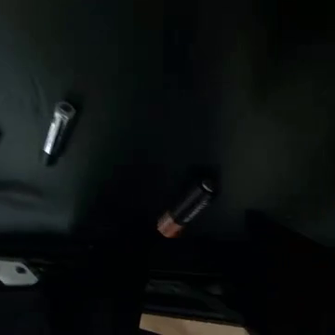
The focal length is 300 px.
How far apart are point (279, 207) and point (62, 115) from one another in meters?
0.130

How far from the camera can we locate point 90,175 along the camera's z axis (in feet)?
0.617

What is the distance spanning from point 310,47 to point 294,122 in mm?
33

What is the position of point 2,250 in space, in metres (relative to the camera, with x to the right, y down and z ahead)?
(-0.147, 0.074, 0.264)

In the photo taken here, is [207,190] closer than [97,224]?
Yes

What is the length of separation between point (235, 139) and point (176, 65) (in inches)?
1.81

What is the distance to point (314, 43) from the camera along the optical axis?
0.114 m

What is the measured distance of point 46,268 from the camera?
0.778 feet

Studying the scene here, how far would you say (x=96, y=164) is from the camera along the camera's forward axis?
0.181 metres

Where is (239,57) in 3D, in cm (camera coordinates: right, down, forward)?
(2.9, -4.5, 12.3)

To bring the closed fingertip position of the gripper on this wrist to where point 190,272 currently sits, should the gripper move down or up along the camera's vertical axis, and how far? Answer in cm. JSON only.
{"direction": "down", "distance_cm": 5.6}

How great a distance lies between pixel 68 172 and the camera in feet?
0.628

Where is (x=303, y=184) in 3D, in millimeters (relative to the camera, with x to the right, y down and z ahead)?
(71, 9, 157)

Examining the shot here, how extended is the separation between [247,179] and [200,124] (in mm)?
41

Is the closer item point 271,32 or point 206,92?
point 271,32

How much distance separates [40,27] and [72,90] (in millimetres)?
31

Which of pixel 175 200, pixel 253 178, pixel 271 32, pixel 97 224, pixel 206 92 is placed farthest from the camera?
pixel 97 224

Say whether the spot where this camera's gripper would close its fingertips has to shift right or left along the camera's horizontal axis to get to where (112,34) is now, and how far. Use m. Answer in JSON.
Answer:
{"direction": "left", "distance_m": 0.032}

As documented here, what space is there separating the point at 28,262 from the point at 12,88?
0.158m

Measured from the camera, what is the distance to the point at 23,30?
0.446 feet

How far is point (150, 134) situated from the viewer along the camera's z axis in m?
0.158

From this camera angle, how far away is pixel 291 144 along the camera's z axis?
0.472 ft

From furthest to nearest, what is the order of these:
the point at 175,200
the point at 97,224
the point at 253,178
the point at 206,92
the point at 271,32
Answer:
the point at 97,224
the point at 175,200
the point at 253,178
the point at 206,92
the point at 271,32

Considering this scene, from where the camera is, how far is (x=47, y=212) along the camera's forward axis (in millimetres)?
224

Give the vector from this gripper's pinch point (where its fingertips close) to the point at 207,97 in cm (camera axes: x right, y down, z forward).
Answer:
(0.9, -5.2, 2.8)

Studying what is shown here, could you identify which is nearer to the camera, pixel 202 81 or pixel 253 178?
pixel 202 81

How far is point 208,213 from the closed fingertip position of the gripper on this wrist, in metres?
0.080
